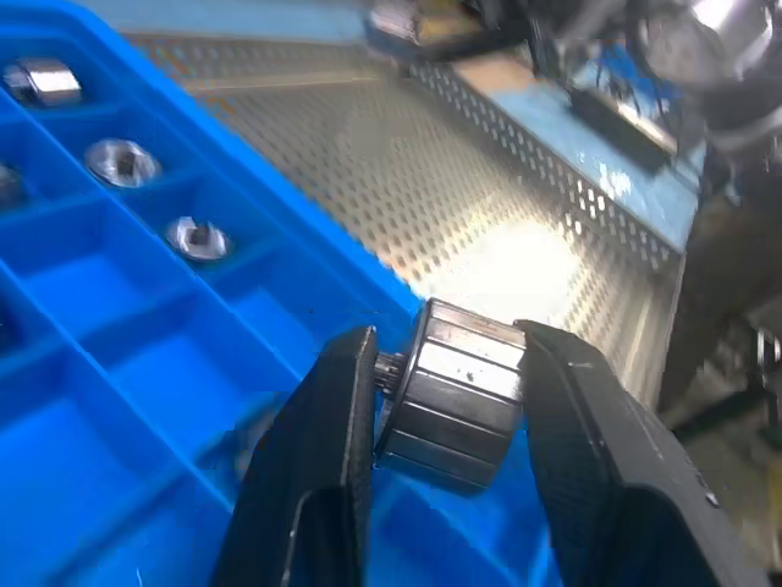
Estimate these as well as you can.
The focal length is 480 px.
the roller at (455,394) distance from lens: 8.7 cm
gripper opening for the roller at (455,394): 2.8 cm
